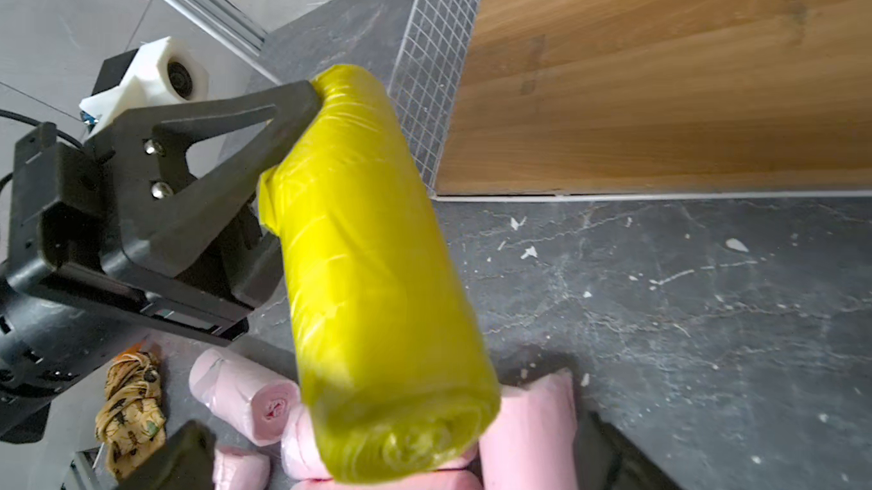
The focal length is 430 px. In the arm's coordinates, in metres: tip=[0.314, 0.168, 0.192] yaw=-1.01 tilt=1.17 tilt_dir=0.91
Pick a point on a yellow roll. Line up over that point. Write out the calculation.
Yellow roll: pixel (394, 365)
Spot straight below the gripper: (418, 441)
Gap right in the picture ~ -0.001 m
Gap up in the picture ~ 0.015 m
Picture right, in the arm's axes = (cos(yaw), sin(yaw)) = (cos(-1.01), sin(-1.01)) = (0.532, -0.847)
Picture up, in the arm's axes = (-sin(yaw), cos(yaw)) = (0.847, 0.532)
Move = gap right * picture right + gap up * picture up = -0.001 * (0.532, -0.847) + 0.015 * (0.847, 0.532) = (0.012, 0.009) m
Target = tip + move = (0.314, 0.168) + (0.012, 0.009) = (0.326, 0.177) m
Length of the move = sqrt(0.012**2 + 0.009**2) = 0.015 m
Lined up already (within 0.02 m)? 0.015 < 0.02, so yes
